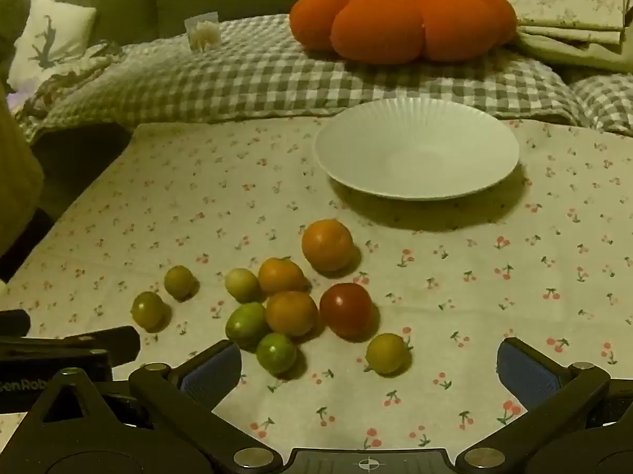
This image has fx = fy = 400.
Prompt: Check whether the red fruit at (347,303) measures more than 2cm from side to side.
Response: Yes

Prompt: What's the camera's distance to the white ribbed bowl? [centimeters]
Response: 44.3cm

